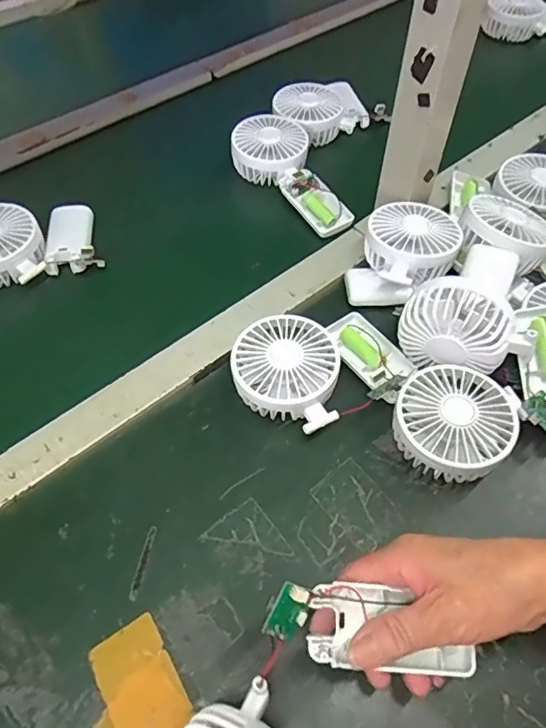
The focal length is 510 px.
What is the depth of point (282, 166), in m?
0.57
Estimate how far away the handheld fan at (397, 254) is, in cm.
49.2
